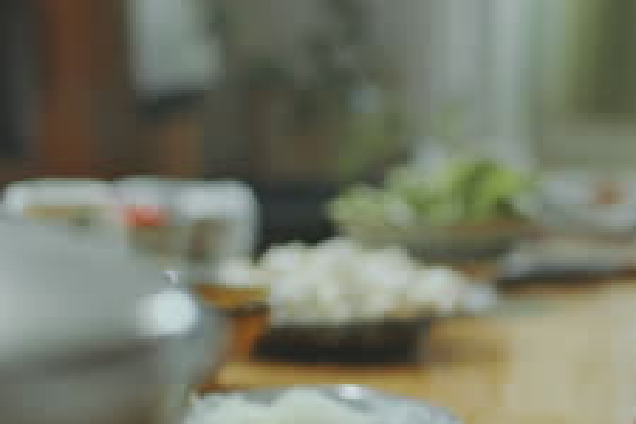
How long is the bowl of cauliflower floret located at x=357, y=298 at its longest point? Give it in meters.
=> At full length, the bowl of cauliflower floret located at x=357, y=298 measures close to 0.21 metres.
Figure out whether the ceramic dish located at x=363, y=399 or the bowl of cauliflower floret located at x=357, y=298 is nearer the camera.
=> Comparing how far the bowl of cauliflower floret located at x=357, y=298 and the ceramic dish located at x=363, y=399 are from the camera, the nearer is the ceramic dish.
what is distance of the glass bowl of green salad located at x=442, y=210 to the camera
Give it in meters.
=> Relative to the camera, the glass bowl of green salad located at x=442, y=210 sits at a depth of 2.59 metres.
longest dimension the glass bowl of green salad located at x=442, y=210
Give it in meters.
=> The span of the glass bowl of green salad located at x=442, y=210 along its longest direction is 0.24 metres.
